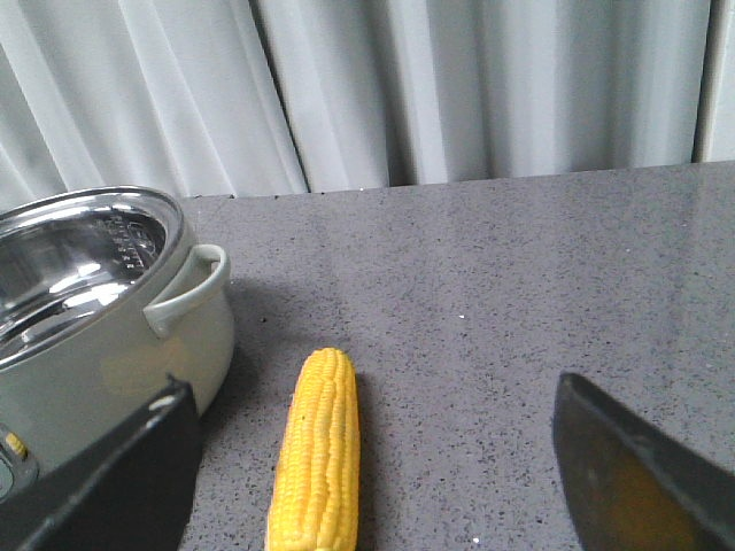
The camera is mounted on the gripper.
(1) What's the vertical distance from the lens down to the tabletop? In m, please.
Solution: 0.308 m
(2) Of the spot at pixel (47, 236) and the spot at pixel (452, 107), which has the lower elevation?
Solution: the spot at pixel (452, 107)
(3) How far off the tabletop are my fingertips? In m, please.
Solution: 0.218 m
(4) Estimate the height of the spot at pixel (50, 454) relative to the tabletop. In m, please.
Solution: 0.069 m
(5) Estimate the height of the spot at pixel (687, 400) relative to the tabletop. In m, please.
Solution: 0.000 m
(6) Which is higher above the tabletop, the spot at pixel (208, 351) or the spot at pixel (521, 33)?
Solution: the spot at pixel (521, 33)
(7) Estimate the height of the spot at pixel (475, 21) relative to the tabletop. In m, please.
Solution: 0.164 m
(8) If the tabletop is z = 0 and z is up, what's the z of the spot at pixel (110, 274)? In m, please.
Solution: 0.071 m
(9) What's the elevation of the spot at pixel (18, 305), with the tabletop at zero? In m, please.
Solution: 0.074 m
